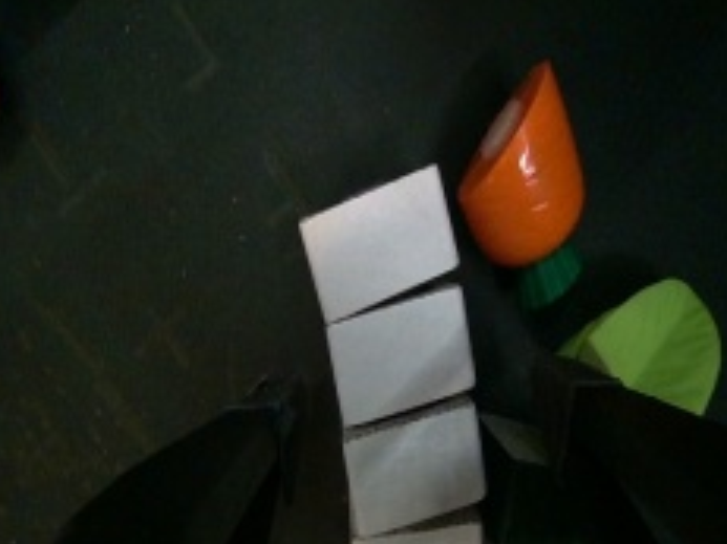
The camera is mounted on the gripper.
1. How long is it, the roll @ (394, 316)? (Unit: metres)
0.036 m
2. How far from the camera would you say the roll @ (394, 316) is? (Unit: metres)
0.134 m
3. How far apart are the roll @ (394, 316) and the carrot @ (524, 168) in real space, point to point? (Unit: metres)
0.048 m
